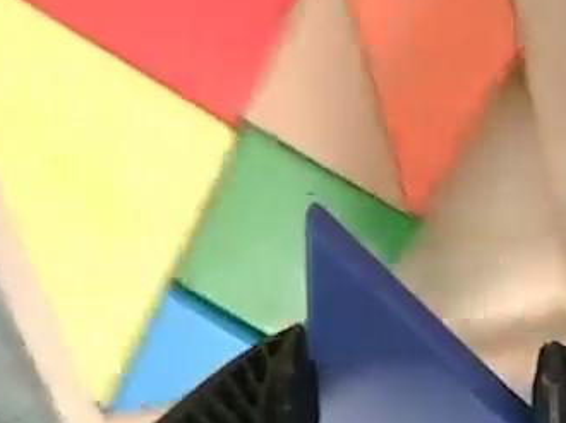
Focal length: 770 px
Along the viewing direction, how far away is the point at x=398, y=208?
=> 141 mm
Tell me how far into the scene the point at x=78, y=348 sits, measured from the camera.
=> 169 mm
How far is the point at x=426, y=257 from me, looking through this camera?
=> 148 mm
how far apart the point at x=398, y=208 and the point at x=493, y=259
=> 22 mm
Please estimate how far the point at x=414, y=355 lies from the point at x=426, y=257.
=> 36 mm
